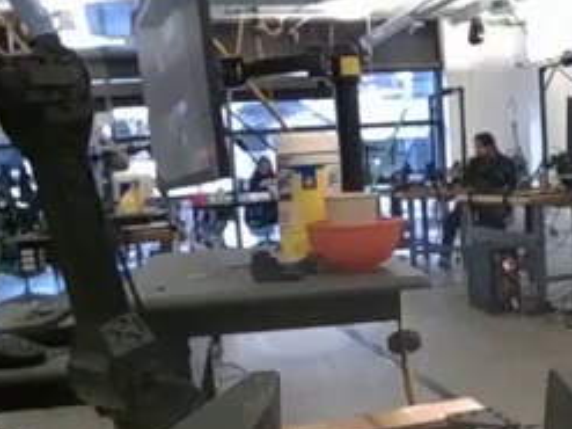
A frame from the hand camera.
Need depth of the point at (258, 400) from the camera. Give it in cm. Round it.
Around 9 cm.
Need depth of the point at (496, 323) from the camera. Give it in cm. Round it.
Around 480 cm.
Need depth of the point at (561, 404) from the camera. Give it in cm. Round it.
Around 10 cm.
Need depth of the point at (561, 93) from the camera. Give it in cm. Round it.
Around 533 cm.
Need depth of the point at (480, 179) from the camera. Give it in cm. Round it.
Around 530 cm.
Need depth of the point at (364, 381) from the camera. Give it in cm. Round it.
Around 371 cm.
